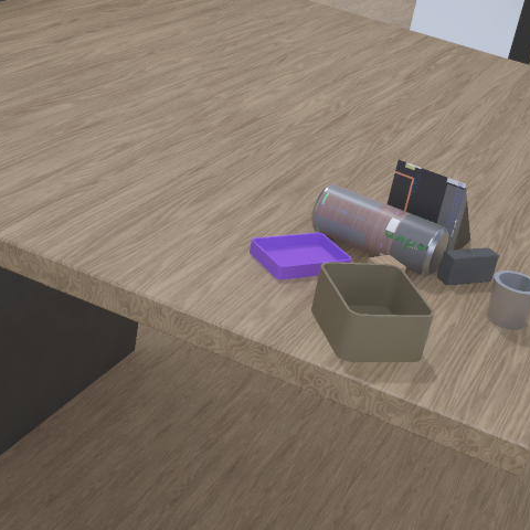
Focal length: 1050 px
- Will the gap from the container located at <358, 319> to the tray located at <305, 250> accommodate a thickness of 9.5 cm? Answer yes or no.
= no
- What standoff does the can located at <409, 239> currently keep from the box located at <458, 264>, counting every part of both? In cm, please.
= 0.4
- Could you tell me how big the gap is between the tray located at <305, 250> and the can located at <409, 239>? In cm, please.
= 0.9
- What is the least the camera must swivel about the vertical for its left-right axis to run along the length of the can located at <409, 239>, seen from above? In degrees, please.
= 31
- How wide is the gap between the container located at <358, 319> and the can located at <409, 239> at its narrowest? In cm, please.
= 7.5
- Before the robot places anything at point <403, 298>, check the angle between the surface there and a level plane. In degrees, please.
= 90
